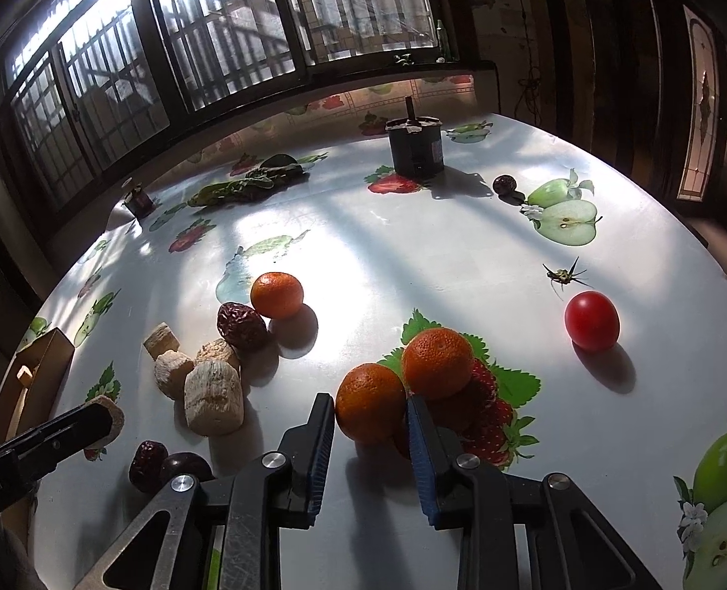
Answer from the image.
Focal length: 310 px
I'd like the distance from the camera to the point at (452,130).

42.5 centimetres

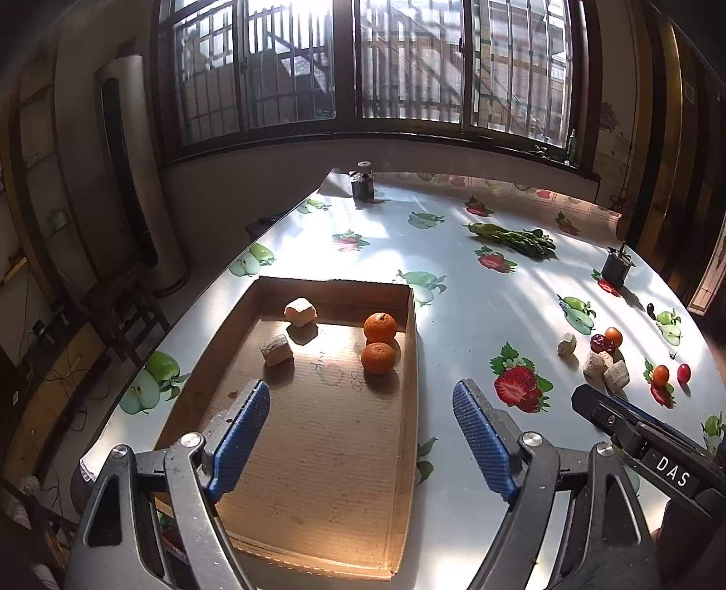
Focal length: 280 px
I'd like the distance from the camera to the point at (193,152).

142.1 centimetres

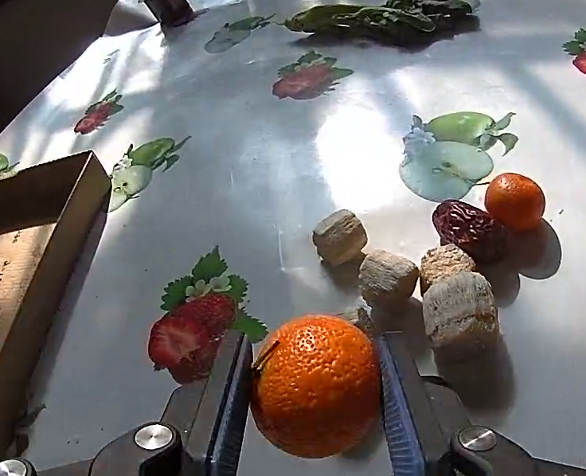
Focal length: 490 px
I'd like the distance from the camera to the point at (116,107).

52.2 centimetres

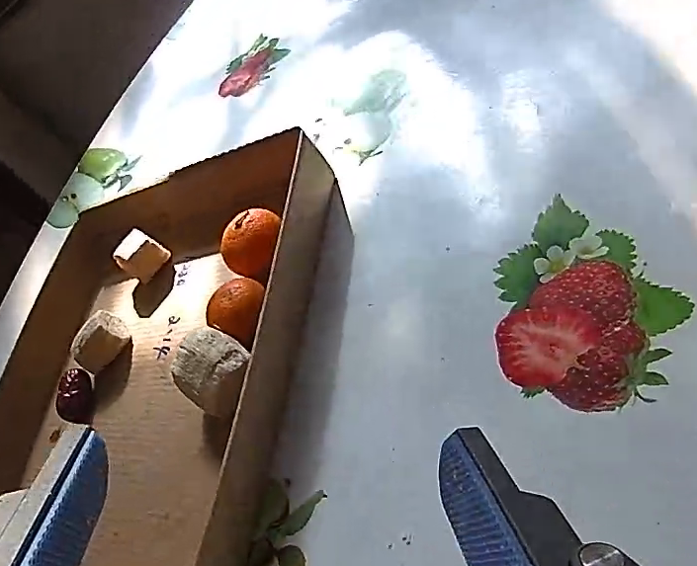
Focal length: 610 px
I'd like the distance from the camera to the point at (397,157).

31.4 centimetres

